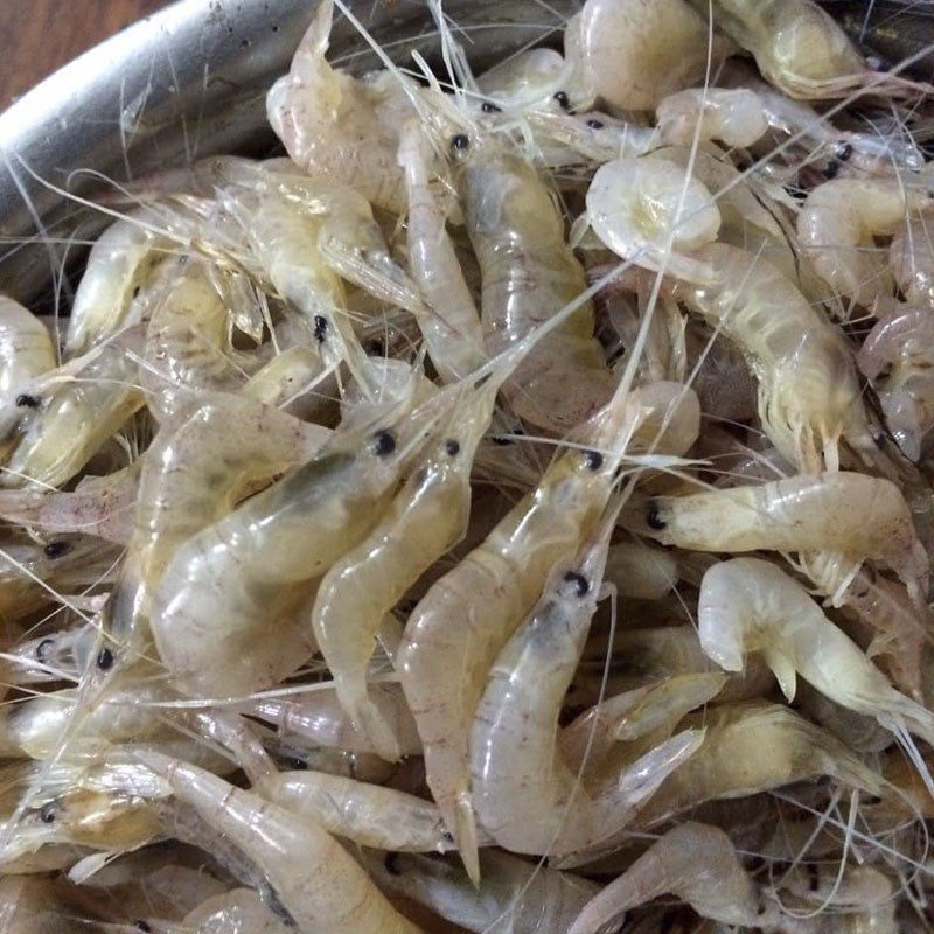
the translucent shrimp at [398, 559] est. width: 0.01 m
